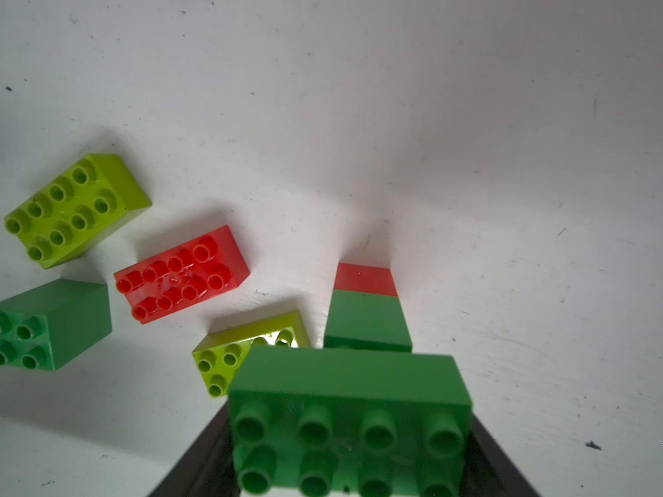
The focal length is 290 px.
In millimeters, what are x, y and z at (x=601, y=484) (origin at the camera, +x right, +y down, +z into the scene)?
(197, 160, 205)

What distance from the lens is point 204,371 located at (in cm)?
17.7

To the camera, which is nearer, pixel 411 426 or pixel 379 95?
pixel 411 426

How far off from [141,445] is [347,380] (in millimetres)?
235

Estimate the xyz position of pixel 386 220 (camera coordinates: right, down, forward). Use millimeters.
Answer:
(32, -15, 169)

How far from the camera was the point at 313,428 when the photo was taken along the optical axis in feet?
0.230

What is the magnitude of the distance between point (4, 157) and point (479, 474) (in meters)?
0.265

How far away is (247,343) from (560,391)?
20.4 cm

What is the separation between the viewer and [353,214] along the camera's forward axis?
16.9 centimetres

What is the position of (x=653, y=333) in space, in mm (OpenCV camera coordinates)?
(201, 50, 173)

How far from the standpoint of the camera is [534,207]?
16.0 centimetres

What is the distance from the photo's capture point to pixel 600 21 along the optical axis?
13.6 cm

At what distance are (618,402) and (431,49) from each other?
240 millimetres

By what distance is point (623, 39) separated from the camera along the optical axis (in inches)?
5.39

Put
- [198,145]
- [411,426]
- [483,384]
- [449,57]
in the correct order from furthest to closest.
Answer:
[483,384], [198,145], [449,57], [411,426]

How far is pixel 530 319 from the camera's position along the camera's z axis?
6.97 inches

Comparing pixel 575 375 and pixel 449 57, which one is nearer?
pixel 449 57

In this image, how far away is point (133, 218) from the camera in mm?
176

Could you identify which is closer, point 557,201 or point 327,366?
point 327,366

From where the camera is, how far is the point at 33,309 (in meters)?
0.160

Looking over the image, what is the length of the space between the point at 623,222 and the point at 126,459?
0.365 metres

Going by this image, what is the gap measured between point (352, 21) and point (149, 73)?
0.355 feet

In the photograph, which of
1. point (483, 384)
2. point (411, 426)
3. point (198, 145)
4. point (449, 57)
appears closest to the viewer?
point (411, 426)
